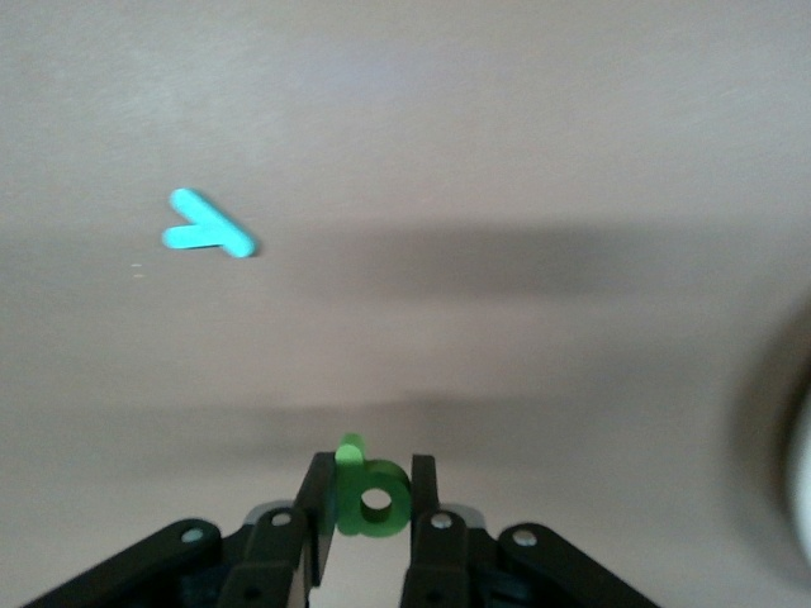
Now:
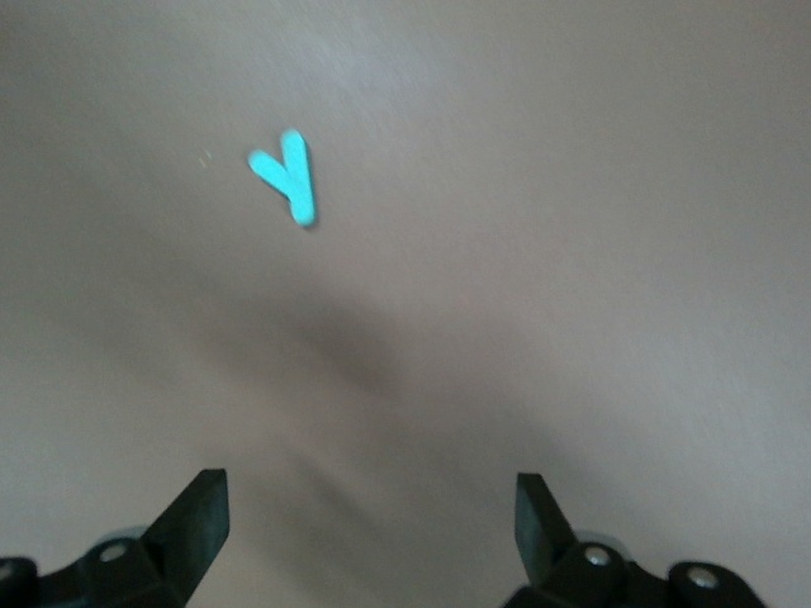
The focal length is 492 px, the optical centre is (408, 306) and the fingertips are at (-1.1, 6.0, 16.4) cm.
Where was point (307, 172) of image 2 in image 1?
[215, 213]
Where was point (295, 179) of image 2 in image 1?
[210, 225]
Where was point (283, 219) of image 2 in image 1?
[229, 264]
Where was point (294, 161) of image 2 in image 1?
[197, 213]
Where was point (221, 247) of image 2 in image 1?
[208, 326]
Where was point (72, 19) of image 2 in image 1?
out of view
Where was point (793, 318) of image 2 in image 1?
out of view
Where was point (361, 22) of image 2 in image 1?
[143, 51]
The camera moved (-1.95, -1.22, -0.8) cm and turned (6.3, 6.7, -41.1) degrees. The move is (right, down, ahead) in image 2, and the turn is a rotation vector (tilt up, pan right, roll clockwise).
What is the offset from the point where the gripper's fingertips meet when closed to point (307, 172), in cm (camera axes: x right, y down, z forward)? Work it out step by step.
Match in image 1: (215, 213)
Lens distortion: small
With the camera's turn undone = (215, 213) rotated by (-6.3, -6.7, 41.1) degrees = (251, 136)
Shift in x = 251 - 307 = -56 px
Pixels from centre = 251 - 408 = -157 px
Depth = (focal length · move right - pixels from centre · move ahead) / shift = (492 · (-1.95) - (-157) · (-0.8)) / (-56) = (-959.4 - 125.6) / (-56) = -1085 / (-56) = 19.4 cm
Right of the camera = (x - centre x) · depth / focal length = (307 - 408) · 19.4 / 492 = -4.0 cm
Down from the camera = (y - centre y) · depth / focal length = (172 - 306) · 19.4 / 492 = -5.3 cm
From the fingertips = (right, down, depth) - fingertips = (-4.0, -5.3, 19.4) - (-1.1, 6.0, 16.4) = (-2.9, -11.3, 3.0) cm
Between the fingers? no
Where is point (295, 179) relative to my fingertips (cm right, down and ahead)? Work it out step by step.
Match in image 1: (210, 225)
Lens distortion: small
With the camera's turn undone = (210, 225) rotated by (-6.3, -6.7, 41.1) degrees = (239, 141)
Shift in x = 239 - 295 = -56 px
Pixels from centre = 239 - 408 = -169 px
Depth = (focal length · move right - pixels from centre · move ahead) / shift = (492 · (-1.95) - (-169) · (-0.8)) / (-56) = (-959.4 - 135.2) / (-56) = -1094.6 / (-56) = 19.5 cm
Right of the camera = (x - centre x) · depth / focal length = (295 - 408) · 19.5 / 492 = -4.5 cm
Down from the camera = (y - centre y) · depth / focal length = (179 - 306) · 19.5 / 492 = -5.0 cm
From the fingertips = (right, down, depth) - fingertips = (-4.5, -5.0, 19.5) - (-1.1, 6.0, 16.4) = (-3.4, -11.0, 3.1) cm
Between the fingers? no
